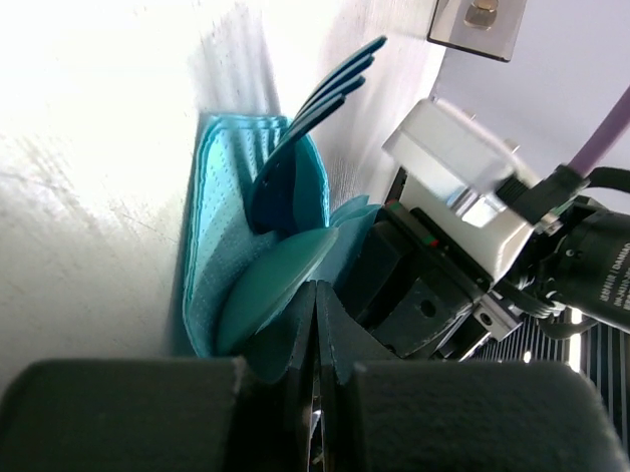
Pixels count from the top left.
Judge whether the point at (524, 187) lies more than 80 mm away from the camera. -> yes
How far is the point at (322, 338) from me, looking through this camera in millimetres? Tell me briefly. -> Approximately 92 mm.
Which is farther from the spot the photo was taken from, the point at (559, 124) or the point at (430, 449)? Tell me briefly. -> The point at (559, 124), by depth.
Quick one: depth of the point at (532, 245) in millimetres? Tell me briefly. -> Approximately 213 mm.
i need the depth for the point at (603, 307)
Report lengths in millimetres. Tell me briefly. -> Maybe 198 mm.
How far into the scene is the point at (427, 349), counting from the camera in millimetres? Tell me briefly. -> Somewhere near 184 mm.
